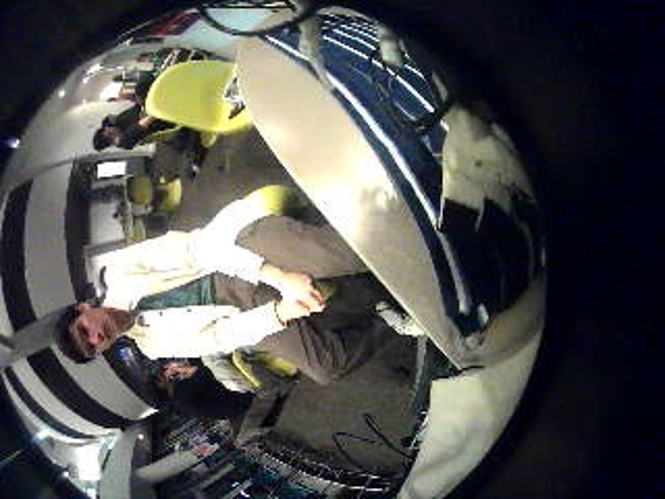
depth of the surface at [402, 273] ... 94 millimeters
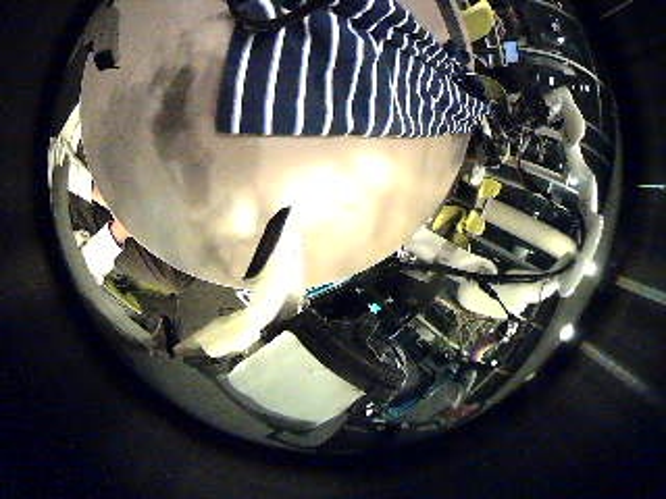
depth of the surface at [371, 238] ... 270 millimeters
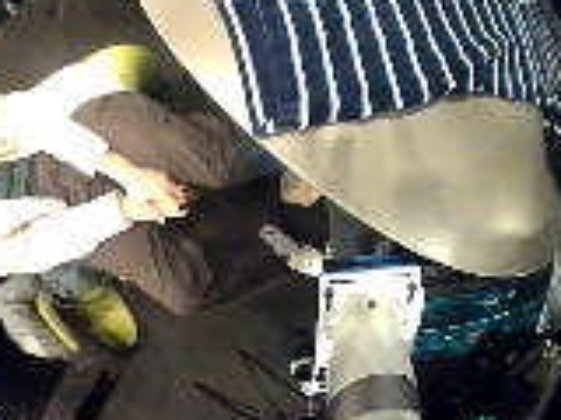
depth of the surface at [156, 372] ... 1331 millimeters
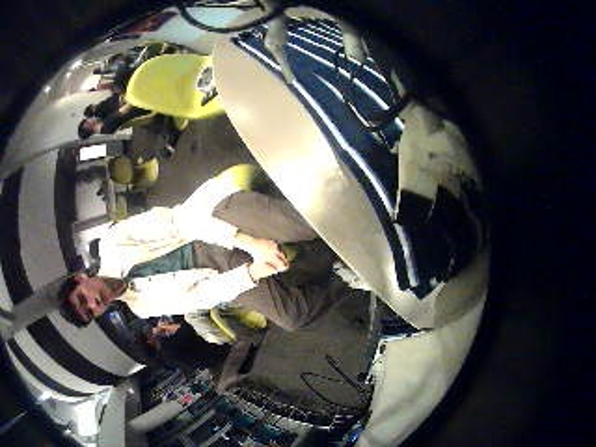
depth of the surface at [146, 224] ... 449 millimeters
